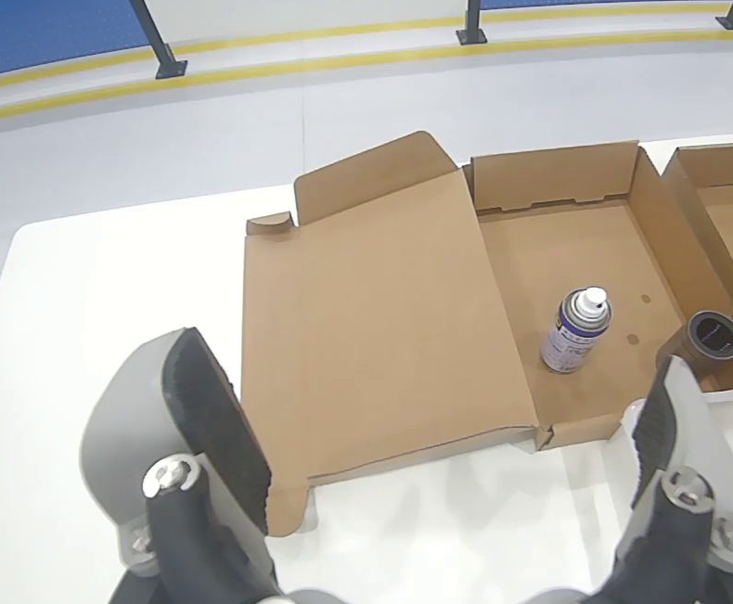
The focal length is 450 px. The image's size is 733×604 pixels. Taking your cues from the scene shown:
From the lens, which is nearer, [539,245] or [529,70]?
[539,245]

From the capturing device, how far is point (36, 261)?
594 mm

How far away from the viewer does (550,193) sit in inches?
20.75

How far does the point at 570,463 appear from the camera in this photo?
1.245 feet

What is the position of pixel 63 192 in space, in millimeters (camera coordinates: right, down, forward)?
(-1173, -424, 1883)

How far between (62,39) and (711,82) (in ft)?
9.73

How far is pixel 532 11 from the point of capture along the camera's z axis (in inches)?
86.33

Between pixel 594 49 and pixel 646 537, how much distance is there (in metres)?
2.55

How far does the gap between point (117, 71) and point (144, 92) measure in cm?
22.7

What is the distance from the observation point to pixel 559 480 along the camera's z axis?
1.225 feet

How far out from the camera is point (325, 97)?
2032mm

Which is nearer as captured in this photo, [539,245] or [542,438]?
[542,438]

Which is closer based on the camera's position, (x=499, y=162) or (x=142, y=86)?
(x=499, y=162)

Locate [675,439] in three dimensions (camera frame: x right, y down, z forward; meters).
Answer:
(0.066, 0.029, 0.084)

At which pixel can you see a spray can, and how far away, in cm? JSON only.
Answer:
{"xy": [573, 331], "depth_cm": 36.0}

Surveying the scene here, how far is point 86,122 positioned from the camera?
2.13 meters

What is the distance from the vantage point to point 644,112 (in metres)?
1.76

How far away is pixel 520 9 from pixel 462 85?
636 mm
